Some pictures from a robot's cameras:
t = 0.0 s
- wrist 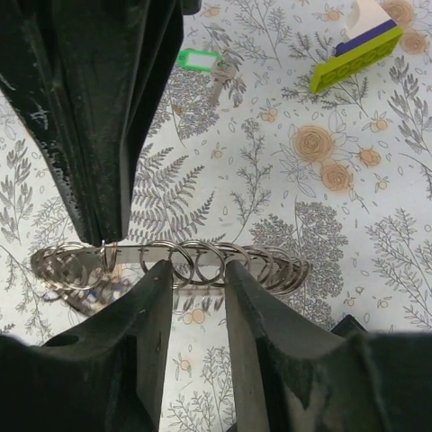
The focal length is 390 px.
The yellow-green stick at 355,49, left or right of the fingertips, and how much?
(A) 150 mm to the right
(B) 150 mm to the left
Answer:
A
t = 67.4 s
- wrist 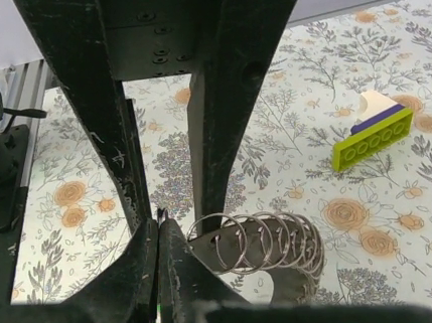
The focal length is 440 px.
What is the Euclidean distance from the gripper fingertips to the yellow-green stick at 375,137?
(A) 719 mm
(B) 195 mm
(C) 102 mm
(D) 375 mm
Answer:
D
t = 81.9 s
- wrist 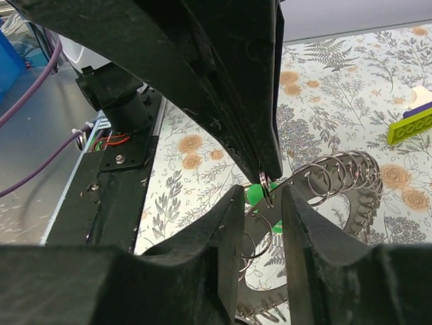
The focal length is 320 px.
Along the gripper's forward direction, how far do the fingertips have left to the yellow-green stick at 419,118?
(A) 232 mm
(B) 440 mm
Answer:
A
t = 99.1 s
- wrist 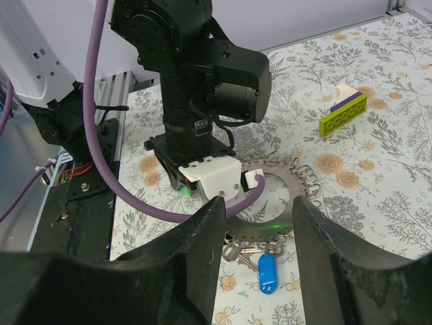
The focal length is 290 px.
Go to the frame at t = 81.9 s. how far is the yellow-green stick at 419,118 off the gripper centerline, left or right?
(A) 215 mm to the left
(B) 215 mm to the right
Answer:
B
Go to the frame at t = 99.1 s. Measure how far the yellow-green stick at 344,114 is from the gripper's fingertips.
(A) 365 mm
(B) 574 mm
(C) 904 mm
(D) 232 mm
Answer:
A
